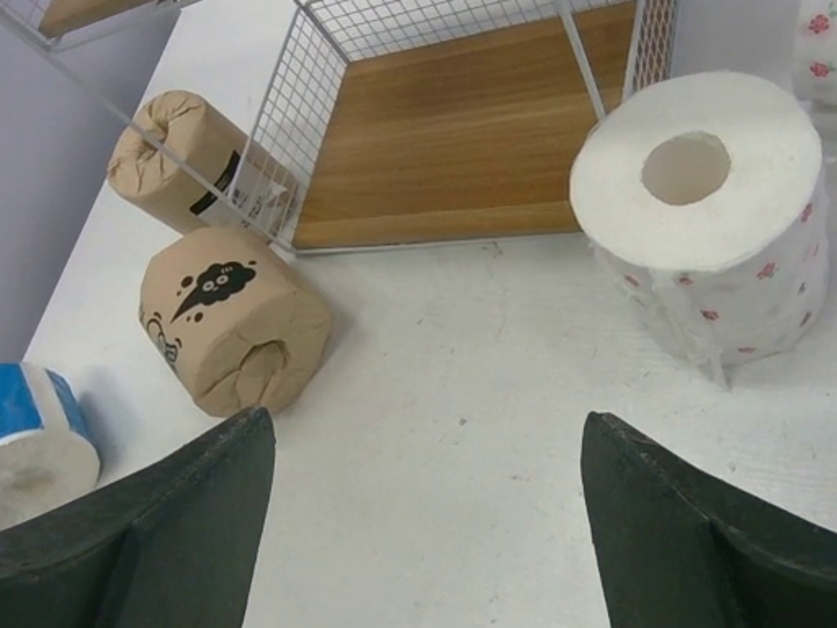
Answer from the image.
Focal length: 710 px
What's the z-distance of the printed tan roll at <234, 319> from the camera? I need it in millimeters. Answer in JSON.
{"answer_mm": 464}
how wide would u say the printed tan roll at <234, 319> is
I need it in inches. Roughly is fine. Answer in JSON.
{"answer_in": 4}
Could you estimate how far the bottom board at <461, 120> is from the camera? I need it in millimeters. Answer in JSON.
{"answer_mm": 551}
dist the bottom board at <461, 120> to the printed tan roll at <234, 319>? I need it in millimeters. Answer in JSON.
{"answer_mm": 235}
